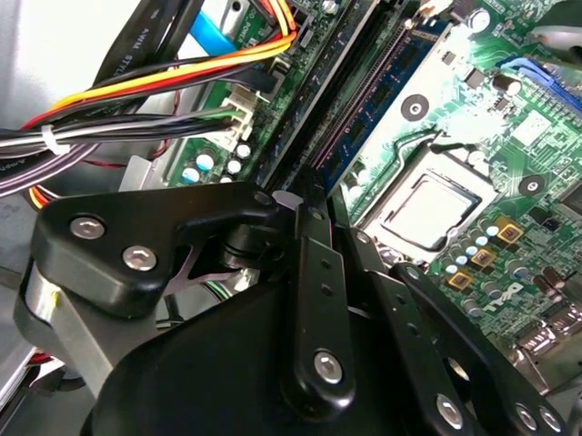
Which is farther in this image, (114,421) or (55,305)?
(55,305)

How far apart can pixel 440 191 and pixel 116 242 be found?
147 mm

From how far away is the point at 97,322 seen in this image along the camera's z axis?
6.9 cm

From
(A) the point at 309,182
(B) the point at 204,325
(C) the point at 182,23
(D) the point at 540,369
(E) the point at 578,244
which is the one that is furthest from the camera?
(D) the point at 540,369

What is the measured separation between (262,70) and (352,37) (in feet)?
0.102

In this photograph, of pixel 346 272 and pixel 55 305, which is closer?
pixel 55 305

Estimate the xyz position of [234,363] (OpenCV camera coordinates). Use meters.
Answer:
(-0.010, 0.028, 0.066)

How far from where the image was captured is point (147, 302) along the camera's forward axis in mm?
72

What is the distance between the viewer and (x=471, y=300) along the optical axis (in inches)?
8.42

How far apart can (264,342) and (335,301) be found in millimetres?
20

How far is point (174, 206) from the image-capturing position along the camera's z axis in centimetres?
9.2

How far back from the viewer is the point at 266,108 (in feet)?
0.507

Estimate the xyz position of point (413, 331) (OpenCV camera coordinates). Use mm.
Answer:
(30, 28, 88)

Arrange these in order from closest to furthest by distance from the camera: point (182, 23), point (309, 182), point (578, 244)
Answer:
point (182, 23), point (309, 182), point (578, 244)

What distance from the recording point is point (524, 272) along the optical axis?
198 mm

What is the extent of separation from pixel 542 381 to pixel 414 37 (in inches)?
8.46

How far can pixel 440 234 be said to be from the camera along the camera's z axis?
18.5cm

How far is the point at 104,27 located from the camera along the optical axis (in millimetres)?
155

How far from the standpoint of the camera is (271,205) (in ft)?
0.378

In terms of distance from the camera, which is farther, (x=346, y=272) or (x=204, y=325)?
(x=346, y=272)

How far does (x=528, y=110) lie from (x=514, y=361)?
0.547 feet

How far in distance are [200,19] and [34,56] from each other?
108mm

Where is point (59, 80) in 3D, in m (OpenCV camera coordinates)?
(-0.108, -0.063, 0.166)
